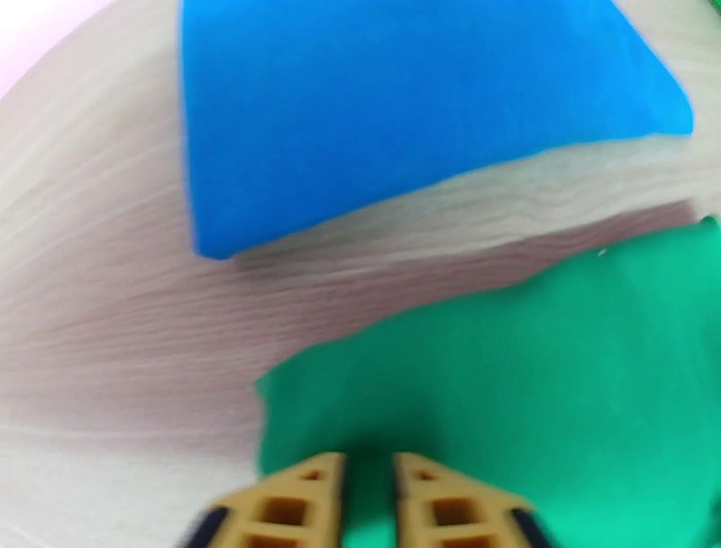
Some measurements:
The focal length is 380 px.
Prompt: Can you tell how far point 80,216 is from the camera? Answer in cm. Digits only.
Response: 15.3

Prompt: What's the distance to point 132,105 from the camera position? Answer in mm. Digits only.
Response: 160

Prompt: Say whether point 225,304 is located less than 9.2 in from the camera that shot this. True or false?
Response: true

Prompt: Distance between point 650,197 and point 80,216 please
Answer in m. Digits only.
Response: 0.279

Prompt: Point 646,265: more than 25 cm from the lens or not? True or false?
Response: false

